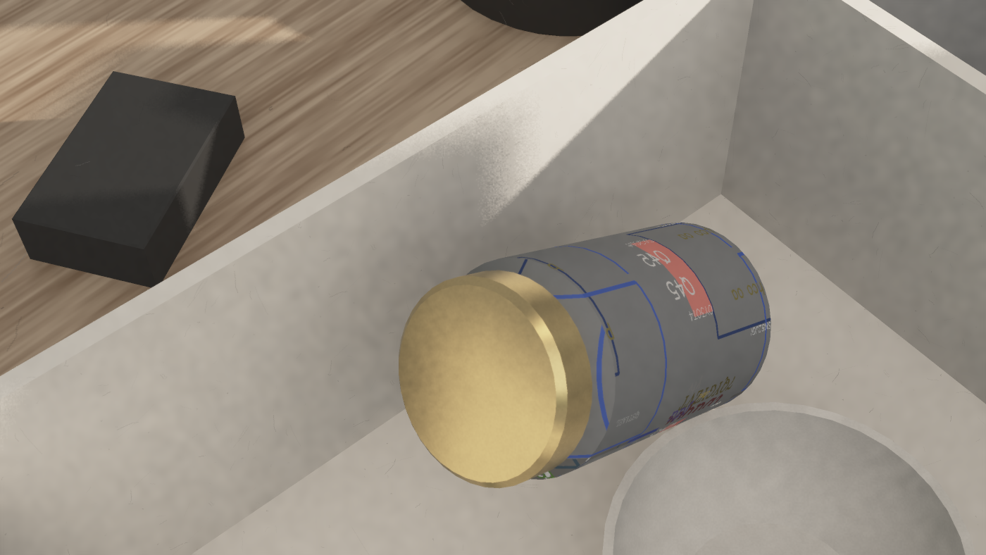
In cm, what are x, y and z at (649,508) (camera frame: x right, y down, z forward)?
(4.8, 7.1, 41.5)

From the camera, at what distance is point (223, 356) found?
14.82 inches

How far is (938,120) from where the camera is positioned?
407 mm

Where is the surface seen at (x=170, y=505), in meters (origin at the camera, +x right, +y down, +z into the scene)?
(-0.097, 0.068, 0.405)

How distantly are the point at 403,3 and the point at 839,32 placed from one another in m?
0.236

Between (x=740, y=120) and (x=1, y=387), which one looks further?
(x=740, y=120)

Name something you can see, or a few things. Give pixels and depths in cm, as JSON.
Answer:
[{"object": "jar", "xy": [580, 351], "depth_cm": 33.9}]

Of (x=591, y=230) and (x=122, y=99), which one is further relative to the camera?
(x=122, y=99)

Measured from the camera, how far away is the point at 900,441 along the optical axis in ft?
1.479

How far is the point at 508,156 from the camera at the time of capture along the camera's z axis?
40.8cm

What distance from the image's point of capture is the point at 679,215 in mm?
509

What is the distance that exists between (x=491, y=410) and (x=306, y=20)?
300 millimetres

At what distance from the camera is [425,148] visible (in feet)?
1.241

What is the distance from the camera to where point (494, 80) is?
1.862 ft

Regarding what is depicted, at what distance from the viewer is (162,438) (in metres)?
0.381

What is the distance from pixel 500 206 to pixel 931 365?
0.546ft

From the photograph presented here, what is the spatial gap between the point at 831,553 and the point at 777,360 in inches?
3.02

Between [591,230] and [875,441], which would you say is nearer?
[875,441]
